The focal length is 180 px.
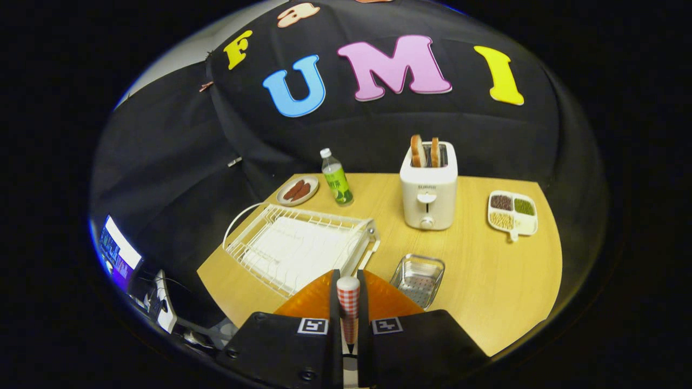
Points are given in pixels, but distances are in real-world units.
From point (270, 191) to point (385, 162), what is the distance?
778 millimetres

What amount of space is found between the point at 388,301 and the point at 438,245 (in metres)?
0.325

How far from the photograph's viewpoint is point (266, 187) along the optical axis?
106.8 centimetres

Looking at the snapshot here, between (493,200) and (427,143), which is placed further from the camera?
(427,143)

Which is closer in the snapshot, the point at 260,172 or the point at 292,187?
the point at 292,187

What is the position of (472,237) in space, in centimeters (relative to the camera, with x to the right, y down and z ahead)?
(28.3, 9.5, 33.4)

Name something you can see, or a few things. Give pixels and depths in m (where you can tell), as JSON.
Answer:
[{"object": "metal basket", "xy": [419, 275], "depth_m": 0.301}, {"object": "toaster", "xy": [428, 186], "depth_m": 0.313}, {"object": "green bottle", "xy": [335, 178], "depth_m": 0.504}, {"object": "wooden table", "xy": [487, 270], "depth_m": 0.252}, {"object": "orange plate", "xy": [308, 302], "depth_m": 0.084}, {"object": "divided tray", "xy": [512, 213]}]

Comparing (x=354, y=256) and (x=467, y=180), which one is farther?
(x=467, y=180)

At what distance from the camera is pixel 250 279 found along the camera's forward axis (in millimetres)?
409

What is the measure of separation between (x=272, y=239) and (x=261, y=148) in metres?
0.700

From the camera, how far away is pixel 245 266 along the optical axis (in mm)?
454

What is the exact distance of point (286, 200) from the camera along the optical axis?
69.4cm

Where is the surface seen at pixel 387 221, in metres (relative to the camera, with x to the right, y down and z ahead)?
(0.101, 0.060, 0.468)

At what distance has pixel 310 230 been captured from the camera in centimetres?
51.9

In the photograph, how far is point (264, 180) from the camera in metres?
1.047

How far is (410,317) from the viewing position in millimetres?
62

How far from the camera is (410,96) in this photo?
0.472m

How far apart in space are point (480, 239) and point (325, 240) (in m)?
0.397
